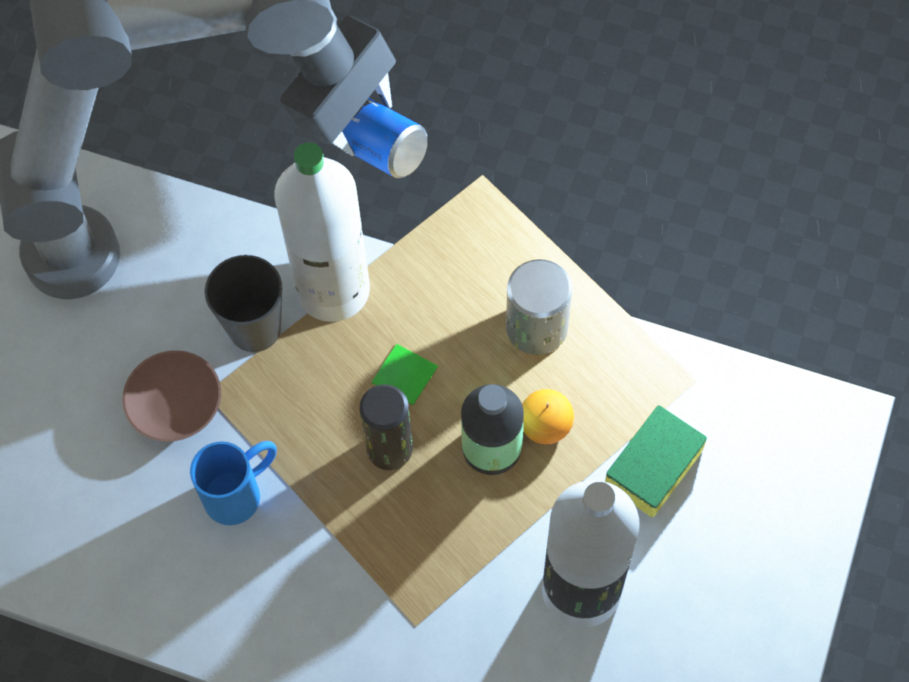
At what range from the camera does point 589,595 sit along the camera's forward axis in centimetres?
170.6

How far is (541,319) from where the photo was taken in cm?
186.7

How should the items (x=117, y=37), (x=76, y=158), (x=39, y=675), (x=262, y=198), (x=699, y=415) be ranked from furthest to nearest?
1. (x=262, y=198)
2. (x=39, y=675)
3. (x=699, y=415)
4. (x=76, y=158)
5. (x=117, y=37)

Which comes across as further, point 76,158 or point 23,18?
point 23,18

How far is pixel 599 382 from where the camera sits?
1.945m

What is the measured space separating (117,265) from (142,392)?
6.89 inches

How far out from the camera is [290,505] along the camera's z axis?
6.199ft

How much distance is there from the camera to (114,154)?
2800 mm

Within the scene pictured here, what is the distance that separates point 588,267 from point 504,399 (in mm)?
953

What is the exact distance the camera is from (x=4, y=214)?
1.825m

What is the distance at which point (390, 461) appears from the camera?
1872 millimetres

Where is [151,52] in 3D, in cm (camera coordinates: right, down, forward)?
(-52.6, -50.0, 288.5)

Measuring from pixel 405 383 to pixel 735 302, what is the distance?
89.1cm

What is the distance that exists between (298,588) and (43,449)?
0.344m

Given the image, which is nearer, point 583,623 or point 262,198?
point 583,623

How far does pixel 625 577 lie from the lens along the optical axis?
1.723 metres

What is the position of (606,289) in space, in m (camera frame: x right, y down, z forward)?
(0.245, -0.084, 2.682)

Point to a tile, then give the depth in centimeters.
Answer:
(405, 373), 195.0 centimeters
